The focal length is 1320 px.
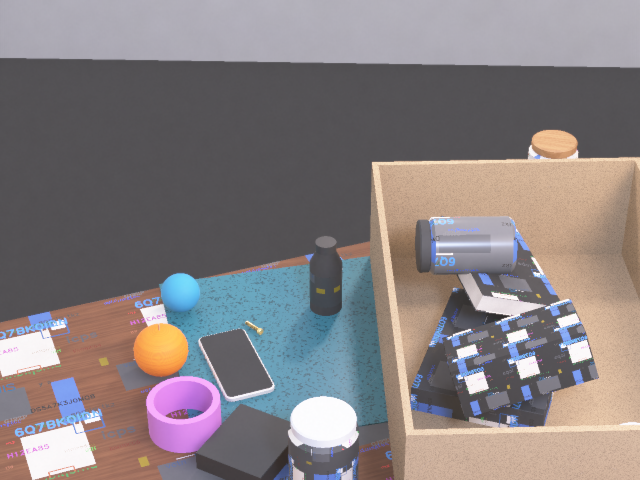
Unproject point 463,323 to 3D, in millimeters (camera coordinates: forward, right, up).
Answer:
(1840, 200, -116)

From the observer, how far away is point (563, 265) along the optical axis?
6.647 feet

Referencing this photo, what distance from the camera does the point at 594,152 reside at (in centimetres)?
407.1

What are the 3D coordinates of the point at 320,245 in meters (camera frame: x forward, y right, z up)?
(1.871, 0.001, -0.008)

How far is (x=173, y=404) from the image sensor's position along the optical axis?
174.1 cm

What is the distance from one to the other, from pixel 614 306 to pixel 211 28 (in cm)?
285.2

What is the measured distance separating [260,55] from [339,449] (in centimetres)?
319.5

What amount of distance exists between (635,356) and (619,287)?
0.165 m

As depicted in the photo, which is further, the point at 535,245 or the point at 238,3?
the point at 238,3

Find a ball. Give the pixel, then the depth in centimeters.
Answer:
[180,292], 189.4 centimeters

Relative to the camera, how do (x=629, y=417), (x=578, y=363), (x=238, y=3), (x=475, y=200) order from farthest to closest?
(x=238, y=3) > (x=475, y=200) > (x=629, y=417) > (x=578, y=363)

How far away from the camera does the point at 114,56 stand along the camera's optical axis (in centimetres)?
461.9

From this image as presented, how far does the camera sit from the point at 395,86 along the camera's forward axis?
175.08 inches

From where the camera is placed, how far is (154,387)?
1.714 metres

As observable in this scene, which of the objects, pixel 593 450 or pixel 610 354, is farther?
pixel 610 354

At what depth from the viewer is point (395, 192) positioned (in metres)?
1.978

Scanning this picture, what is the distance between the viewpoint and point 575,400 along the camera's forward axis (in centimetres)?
176.2

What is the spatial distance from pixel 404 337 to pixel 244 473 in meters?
0.368

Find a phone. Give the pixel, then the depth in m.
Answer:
[236, 365], 1.814 m
